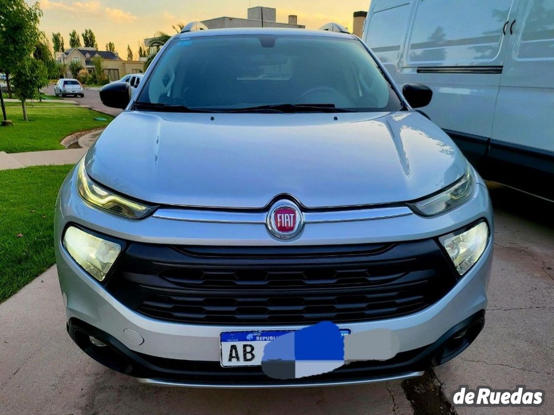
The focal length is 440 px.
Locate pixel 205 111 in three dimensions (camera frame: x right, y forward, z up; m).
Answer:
(-0.37, 2.26, 0.50)

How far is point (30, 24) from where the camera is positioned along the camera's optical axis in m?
11.4

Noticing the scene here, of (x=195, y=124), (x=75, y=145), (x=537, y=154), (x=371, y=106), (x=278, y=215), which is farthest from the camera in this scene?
(x=75, y=145)

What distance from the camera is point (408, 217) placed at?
1.44 meters

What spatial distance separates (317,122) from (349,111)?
30 cm

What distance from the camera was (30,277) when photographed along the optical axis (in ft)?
9.67

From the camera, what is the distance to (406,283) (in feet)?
4.63

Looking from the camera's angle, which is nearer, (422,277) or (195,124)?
(422,277)

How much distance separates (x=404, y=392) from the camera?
6.29ft

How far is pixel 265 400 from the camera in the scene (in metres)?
1.87

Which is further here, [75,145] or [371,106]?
[75,145]

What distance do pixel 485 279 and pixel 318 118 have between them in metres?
1.04

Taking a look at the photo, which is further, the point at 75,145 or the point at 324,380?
the point at 75,145

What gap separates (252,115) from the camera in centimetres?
216

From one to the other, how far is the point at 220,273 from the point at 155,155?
598 mm

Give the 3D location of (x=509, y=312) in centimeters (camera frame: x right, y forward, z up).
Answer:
(135, 254, -61)

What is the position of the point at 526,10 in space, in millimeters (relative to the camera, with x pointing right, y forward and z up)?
(1908, 3350, 1507)

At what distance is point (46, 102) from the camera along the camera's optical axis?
938 inches

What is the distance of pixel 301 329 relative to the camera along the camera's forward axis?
1.39 metres

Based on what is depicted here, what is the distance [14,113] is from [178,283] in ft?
54.1

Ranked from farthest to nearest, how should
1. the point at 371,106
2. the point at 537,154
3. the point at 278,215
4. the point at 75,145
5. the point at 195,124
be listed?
the point at 75,145, the point at 537,154, the point at 371,106, the point at 195,124, the point at 278,215

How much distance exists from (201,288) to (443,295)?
0.80 m

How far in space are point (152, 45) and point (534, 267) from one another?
27.9 meters
